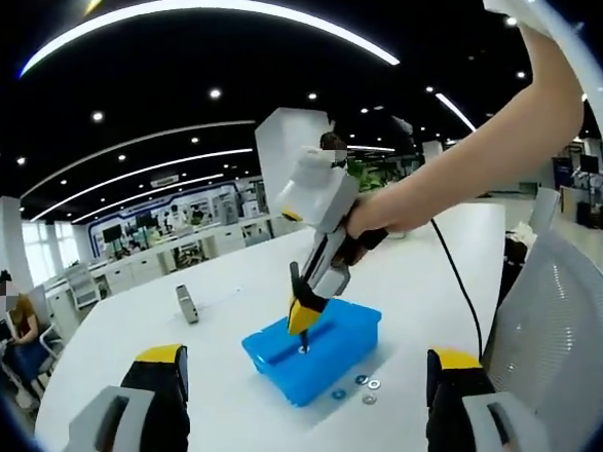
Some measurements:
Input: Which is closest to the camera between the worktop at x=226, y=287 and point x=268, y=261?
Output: the worktop at x=226, y=287
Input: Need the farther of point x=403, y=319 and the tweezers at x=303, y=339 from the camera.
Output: point x=403, y=319
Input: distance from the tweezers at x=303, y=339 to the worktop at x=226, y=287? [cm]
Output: about 46.6 cm
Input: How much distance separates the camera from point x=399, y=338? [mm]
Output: about 265 mm
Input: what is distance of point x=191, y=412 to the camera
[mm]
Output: about 174 mm
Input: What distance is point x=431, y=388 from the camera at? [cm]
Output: about 6.0 cm
